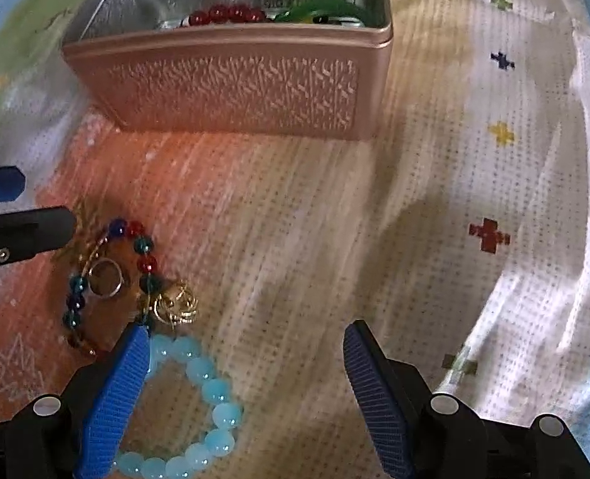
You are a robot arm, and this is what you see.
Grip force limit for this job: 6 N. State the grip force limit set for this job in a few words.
6 N
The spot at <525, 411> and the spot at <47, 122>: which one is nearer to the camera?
the spot at <525, 411>
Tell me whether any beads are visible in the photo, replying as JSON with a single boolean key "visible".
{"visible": true}
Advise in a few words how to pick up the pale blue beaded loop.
Gently, without pulling the string.
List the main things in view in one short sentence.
There are beaded bracelets, a pinkish metallic container with items inside, gripper parts and a cloth with small crosses on it.
